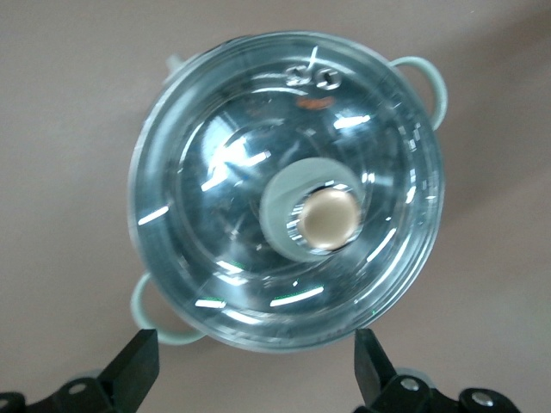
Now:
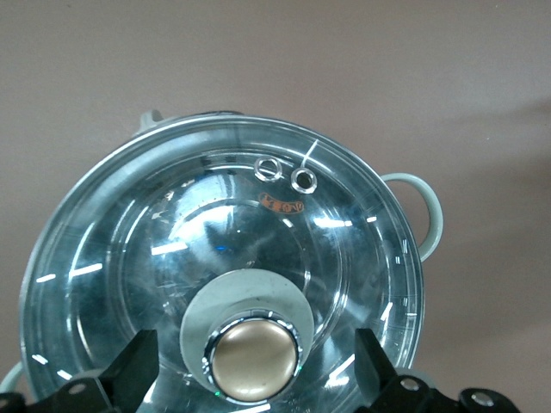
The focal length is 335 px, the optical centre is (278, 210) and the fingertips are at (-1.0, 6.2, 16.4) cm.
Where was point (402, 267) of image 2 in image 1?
[418, 139]
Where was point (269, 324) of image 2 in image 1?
[332, 191]
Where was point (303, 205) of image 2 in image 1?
[333, 98]
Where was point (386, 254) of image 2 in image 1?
[404, 129]
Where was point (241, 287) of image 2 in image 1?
[301, 174]
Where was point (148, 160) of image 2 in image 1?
[191, 96]
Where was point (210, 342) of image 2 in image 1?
[291, 219]
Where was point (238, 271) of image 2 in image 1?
[295, 163]
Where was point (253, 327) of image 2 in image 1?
[321, 196]
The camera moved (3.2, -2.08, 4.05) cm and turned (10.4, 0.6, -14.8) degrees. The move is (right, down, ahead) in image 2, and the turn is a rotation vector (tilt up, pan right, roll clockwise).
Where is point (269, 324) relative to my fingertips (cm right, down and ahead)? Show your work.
In image 1: (332, 191)
Lens distortion: small
With the camera's turn undone = (332, 191) rotated by (-10.4, -0.6, 14.8) degrees = (324, 266)
Shift in y = 266 - 324 = -58 px
Pixels from centre = 266 - 210 = 56 px
Depth = (focal length × move down - pixels from centre × move ahead) / shift = (335 × (-2.08) - 56 × 4.05) / (-58) = (-696.8 - 226.8) / (-58) = -923.6 / (-58) = 15.9 cm
Right of the camera = (x - centre x) × depth / focal length = (269 - 278) × 15.9 / 335 = -0.4 cm
Down from the camera = (y - centre y) × depth / focal length = (324 - 210) × 15.9 / 335 = 5.4 cm
Offset = (right, down, depth) - fingertips = (-0.4, 5.4, 15.9) - (-1.0, 6.2, 16.4) = (0.6, -0.8, -0.5) cm
If I closed now, would that point be between the fingertips? yes
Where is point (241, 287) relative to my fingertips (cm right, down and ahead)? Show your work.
In image 1: (301, 174)
Lens distortion: small
With the camera's turn undone = (301, 174) rotated by (-10.4, -0.6, 14.8) degrees = (298, 241)
Shift in x = 298 - 241 = 57 px
Pixels from centre = 298 - 278 = 20 px
Depth = (focal length × move right - pixels from centre × move ahead) / shift = (335 × 3.2 - 20 × 4.05) / 57 = (1072 - 81) / 57 = 991 / 57 = 17.4 cm
Right of the camera = (x - centre x) × depth / focal length = (241 - 278) × 17.4 / 335 = -1.9 cm
Down from the camera = (y - centre y) × depth / focal length = (287 - 210) × 17.4 / 335 = 4.0 cm
Offset = (right, down, depth) - fingertips = (-1.9, 4.0, 17.4) - (-1.0, 6.2, 16.4) = (-0.9, -2.2, 1.0) cm
If I closed now, would that point be between the fingertips? no
